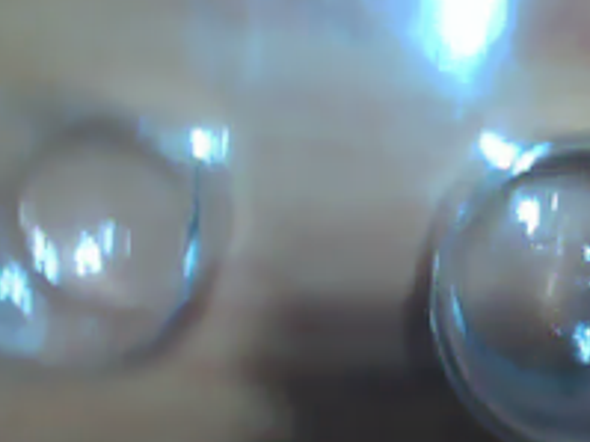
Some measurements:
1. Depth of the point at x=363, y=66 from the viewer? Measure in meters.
0.412 m
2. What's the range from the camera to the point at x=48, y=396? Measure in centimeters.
42.6 cm
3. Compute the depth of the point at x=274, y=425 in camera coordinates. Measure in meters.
0.422 m
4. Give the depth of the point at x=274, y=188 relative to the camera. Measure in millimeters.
416 mm
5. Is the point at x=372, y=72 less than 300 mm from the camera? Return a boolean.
false
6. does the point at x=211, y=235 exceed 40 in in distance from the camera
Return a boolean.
false
